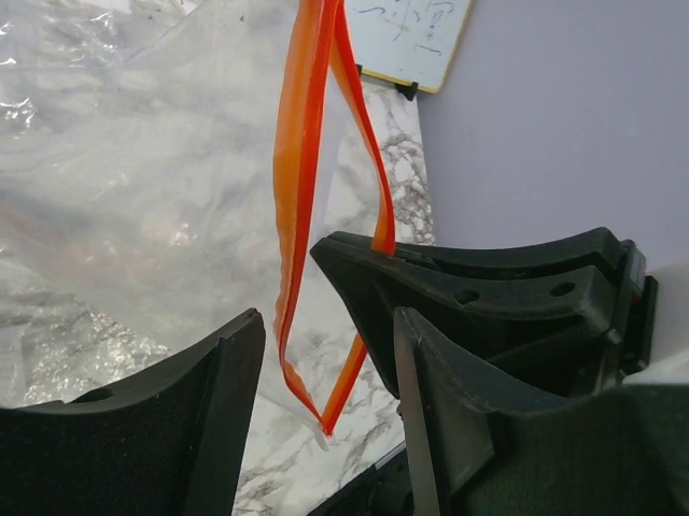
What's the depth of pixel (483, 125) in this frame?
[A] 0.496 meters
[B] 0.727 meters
B
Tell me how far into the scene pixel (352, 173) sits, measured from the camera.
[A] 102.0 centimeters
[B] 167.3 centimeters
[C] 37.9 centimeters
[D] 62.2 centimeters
D
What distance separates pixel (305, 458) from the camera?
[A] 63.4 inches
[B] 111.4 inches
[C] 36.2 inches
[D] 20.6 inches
D
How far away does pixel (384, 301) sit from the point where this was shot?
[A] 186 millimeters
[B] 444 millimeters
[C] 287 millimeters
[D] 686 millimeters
A
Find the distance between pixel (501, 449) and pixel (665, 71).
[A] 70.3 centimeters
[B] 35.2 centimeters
A
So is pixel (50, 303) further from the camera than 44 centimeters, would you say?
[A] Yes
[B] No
B
